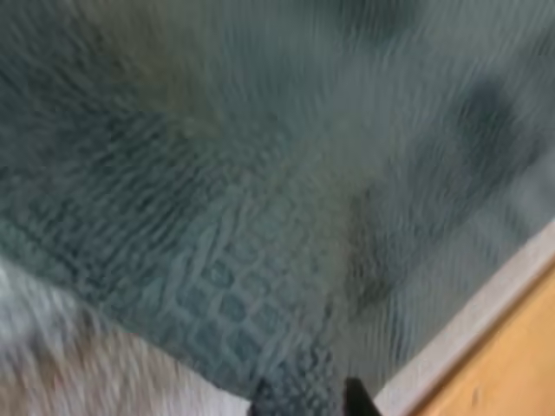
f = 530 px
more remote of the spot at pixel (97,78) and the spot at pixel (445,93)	the spot at pixel (445,93)
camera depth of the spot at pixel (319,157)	12.8 centimeters
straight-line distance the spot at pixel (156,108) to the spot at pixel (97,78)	1.2 centimeters
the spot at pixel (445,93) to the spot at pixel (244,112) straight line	6.4 centimeters
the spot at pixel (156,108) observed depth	10.5 centimeters
